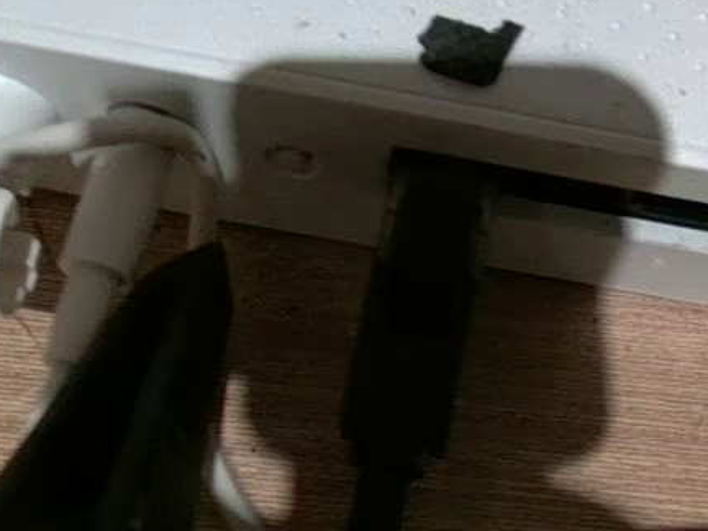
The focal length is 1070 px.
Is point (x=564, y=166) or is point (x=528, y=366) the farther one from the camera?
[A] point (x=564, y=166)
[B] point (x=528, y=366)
B

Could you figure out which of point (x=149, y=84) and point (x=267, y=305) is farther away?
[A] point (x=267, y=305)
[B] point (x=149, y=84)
A

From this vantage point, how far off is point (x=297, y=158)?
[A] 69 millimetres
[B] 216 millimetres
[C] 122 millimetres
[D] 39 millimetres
C

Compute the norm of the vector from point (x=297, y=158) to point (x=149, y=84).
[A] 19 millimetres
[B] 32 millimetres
A

